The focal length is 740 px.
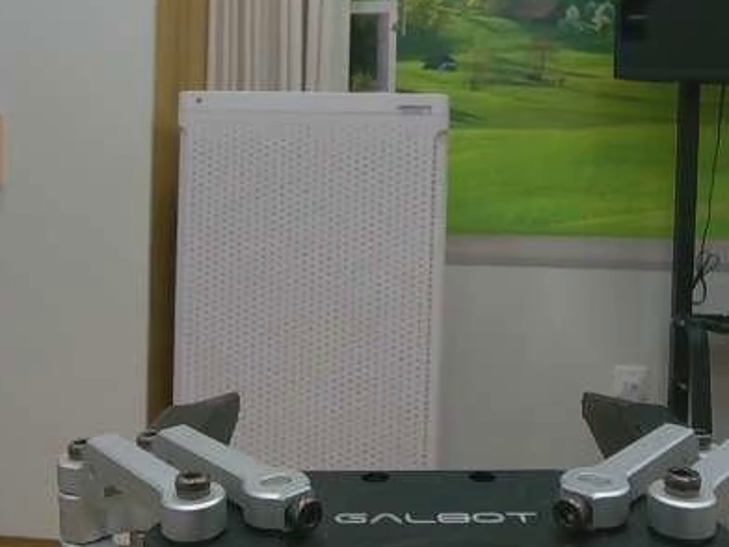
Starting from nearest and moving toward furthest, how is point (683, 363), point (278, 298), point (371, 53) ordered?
point (278, 298) → point (683, 363) → point (371, 53)

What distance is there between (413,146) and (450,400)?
2.677 ft

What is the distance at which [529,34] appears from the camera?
6.225ft

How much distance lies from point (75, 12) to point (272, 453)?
1.009 meters

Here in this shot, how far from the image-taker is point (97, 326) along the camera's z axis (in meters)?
1.565

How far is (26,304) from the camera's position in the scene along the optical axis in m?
1.577

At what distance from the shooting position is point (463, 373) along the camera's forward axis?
198.7 centimetres

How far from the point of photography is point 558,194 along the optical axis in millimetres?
1921

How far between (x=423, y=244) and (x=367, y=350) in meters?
0.240

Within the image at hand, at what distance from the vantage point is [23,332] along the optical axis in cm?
158.2

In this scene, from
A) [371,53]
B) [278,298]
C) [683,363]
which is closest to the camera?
[278,298]

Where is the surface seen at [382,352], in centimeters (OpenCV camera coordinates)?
(3.5, 15.7, 147.3)

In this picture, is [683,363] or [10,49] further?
[683,363]

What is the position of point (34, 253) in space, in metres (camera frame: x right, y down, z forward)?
(-0.705, -0.042, 1.567)

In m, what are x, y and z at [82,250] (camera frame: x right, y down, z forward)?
(-0.597, -0.050, 1.556)

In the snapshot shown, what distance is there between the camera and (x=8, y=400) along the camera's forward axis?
1.597 metres

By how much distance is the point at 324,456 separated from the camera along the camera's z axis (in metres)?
1.498

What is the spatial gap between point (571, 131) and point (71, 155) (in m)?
1.227

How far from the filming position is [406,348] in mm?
1468

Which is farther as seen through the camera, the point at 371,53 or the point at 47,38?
the point at 371,53

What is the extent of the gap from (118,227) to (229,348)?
1.155ft

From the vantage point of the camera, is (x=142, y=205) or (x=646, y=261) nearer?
(x=142, y=205)

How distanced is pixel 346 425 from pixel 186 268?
452 millimetres
